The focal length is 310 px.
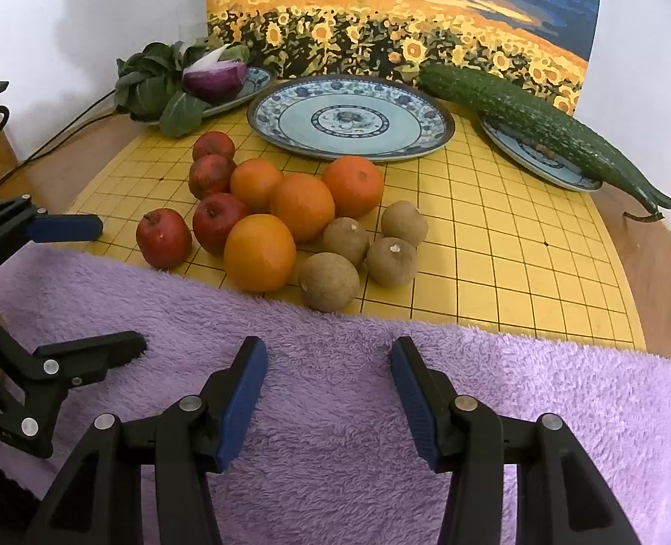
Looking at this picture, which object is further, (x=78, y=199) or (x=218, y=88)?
(x=218, y=88)

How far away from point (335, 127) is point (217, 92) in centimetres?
12.0

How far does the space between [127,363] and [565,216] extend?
11.96 inches

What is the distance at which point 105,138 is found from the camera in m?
0.266

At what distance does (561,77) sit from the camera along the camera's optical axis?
0.763ft

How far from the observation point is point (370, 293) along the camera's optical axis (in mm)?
148

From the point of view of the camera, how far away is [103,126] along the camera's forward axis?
0.289 metres

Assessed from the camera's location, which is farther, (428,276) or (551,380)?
(428,276)

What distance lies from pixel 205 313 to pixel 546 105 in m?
0.333

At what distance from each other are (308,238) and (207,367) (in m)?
0.078

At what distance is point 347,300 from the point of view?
0.129 m

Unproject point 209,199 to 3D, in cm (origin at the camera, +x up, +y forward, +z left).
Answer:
(3.7, 14.4, 6.5)

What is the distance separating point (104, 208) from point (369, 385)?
22.7 centimetres

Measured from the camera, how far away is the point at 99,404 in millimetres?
99

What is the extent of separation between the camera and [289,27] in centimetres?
28.2

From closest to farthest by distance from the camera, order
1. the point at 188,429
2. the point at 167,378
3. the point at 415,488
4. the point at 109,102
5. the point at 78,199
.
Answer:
the point at 188,429
the point at 415,488
the point at 167,378
the point at 78,199
the point at 109,102

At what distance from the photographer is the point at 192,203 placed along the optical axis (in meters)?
0.186

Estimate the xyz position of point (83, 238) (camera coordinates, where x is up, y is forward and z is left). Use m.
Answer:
(0.022, 0.154, 0.172)

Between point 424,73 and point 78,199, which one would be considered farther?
point 424,73

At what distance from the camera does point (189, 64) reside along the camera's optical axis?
24.2 cm

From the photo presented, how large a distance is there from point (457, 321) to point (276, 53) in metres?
0.373

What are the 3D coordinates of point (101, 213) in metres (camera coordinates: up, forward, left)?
(0.044, 0.181, 0.180)

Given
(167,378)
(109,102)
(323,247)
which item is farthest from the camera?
(109,102)
